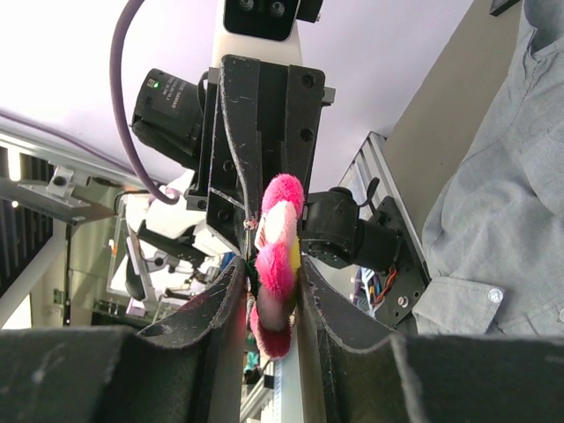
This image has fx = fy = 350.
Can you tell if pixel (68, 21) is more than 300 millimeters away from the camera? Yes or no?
Yes
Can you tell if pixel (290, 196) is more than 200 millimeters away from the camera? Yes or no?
No
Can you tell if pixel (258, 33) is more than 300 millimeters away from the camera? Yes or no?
No
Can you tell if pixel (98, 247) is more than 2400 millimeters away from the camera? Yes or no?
Yes
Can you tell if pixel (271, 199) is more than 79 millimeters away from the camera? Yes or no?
Yes
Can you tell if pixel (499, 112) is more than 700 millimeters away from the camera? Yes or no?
No
